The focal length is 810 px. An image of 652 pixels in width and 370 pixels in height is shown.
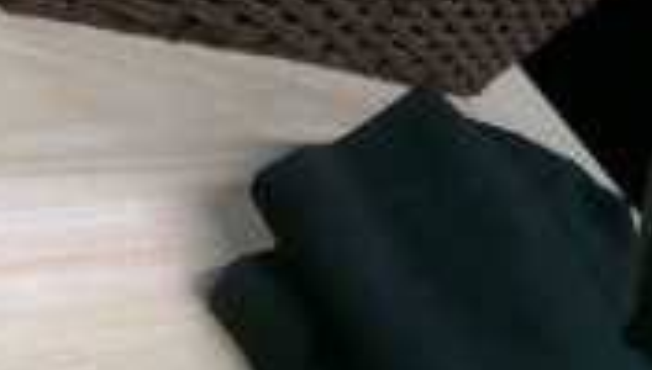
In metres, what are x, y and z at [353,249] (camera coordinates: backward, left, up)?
(-0.229, -0.007, -0.017)

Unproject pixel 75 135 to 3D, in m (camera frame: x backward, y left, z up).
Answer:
(-0.223, 0.072, 0.014)

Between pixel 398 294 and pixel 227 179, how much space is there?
7.3 cm

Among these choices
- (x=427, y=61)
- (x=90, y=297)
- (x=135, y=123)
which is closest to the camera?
(x=90, y=297)

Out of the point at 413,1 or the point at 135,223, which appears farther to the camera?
the point at 413,1

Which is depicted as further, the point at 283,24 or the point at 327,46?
the point at 327,46

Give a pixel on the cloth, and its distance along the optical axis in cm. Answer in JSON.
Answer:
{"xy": [476, 301], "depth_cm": 24.3}

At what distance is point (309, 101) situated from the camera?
35.7cm

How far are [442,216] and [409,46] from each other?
7.37 inches

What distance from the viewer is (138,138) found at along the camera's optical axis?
0.24 m

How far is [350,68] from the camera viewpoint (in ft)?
1.35

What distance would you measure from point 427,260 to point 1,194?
0.12 meters

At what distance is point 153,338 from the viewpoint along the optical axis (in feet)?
0.65

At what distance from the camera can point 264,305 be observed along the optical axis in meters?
0.22

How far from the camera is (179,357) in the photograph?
0.20m

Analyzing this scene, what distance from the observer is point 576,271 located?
270 millimetres

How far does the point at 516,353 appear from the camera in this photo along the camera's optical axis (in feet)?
0.79

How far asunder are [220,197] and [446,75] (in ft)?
0.83
